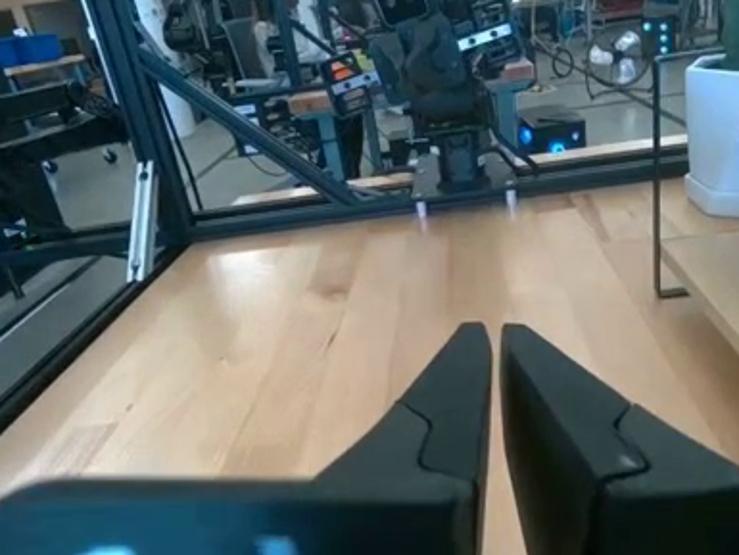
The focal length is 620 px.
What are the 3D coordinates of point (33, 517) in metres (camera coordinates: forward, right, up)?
(0.038, -0.019, -0.013)

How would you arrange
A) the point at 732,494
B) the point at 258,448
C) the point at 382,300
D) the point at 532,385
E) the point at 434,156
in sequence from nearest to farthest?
the point at 732,494, the point at 532,385, the point at 258,448, the point at 382,300, the point at 434,156

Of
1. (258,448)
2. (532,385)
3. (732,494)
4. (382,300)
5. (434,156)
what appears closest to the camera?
(732,494)

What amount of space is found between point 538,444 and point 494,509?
256 millimetres

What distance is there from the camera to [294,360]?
519 millimetres

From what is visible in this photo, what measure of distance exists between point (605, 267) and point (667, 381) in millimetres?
190

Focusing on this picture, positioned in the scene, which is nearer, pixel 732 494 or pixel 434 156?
pixel 732 494

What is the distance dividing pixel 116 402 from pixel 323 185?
432mm

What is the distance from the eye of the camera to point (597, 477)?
5.8 cm

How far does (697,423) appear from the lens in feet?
1.094

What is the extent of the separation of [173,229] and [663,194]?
2.066 ft

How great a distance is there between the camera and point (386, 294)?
0.598 m

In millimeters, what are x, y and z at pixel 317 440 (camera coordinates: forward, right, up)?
(405, -31, -103)

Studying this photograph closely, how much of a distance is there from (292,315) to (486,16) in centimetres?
35.3

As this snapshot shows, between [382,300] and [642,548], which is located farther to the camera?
[382,300]

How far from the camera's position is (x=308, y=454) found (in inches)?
15.56

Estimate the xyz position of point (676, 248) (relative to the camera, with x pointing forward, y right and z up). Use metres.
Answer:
(0.453, 0.235, 0.022)

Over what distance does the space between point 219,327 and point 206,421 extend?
0.163m

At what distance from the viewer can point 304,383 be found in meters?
0.479

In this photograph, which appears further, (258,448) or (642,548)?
(258,448)

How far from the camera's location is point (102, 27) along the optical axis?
771mm

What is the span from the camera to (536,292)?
0.533 metres

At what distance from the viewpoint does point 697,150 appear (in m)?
0.619
